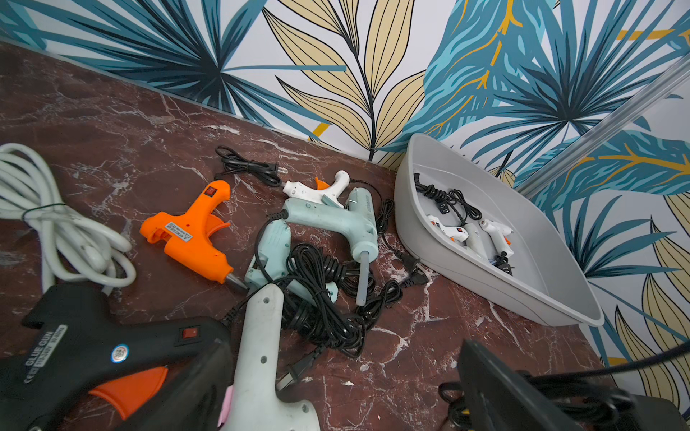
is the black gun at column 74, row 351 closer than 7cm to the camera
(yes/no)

No

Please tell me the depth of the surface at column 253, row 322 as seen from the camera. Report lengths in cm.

Around 23.4cm.

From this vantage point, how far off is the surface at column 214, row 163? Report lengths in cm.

That's 37.0cm.

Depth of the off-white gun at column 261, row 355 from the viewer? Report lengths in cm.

The off-white gun at column 261, row 355 sits about 22.1cm away.

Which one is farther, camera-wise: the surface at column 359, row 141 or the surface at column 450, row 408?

The surface at column 359, row 141, I'd say.

